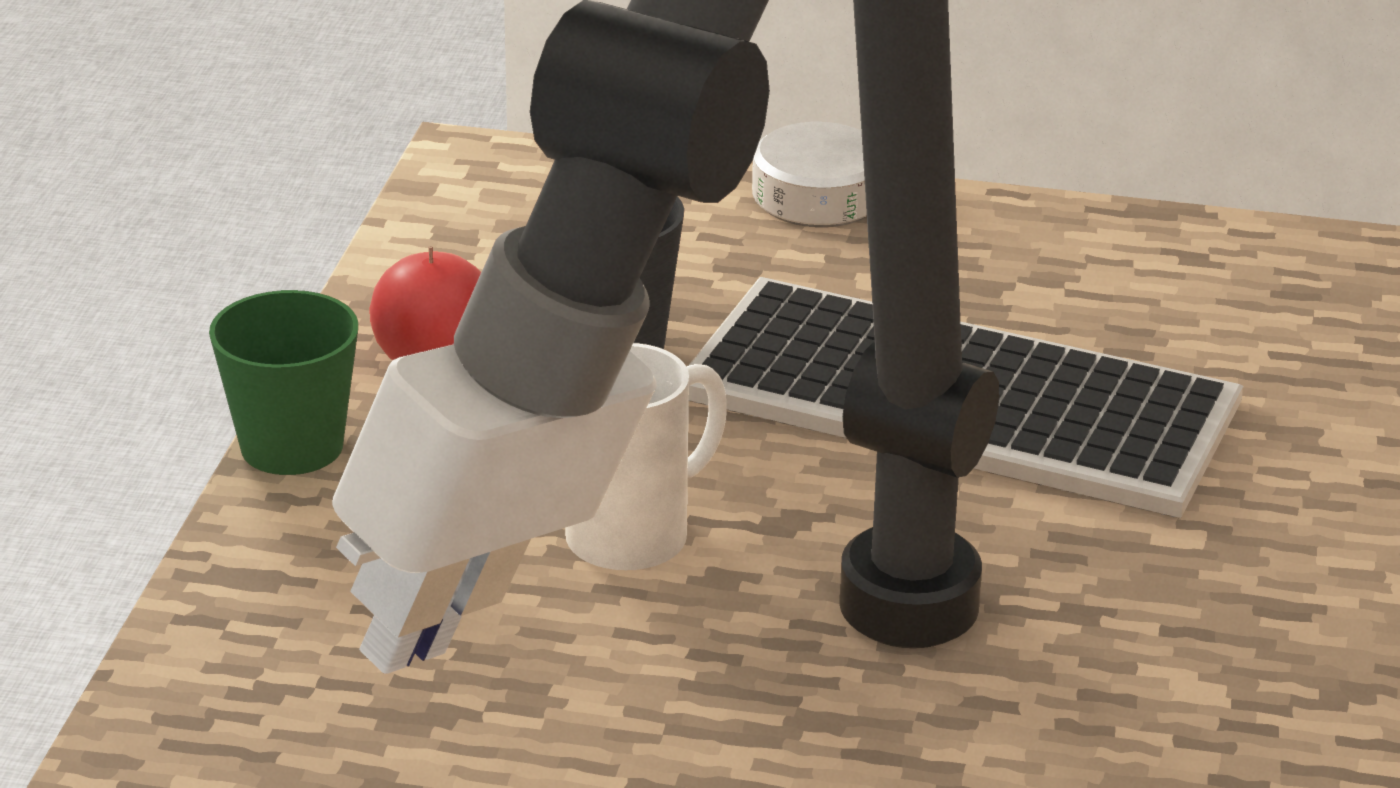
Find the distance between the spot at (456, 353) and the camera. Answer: 109 centimetres
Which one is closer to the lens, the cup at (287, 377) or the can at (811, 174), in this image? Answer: the cup
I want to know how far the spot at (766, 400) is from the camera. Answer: 178 centimetres
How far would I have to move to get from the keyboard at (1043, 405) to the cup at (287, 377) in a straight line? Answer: 43 centimetres
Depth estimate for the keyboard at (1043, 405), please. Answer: 178 centimetres
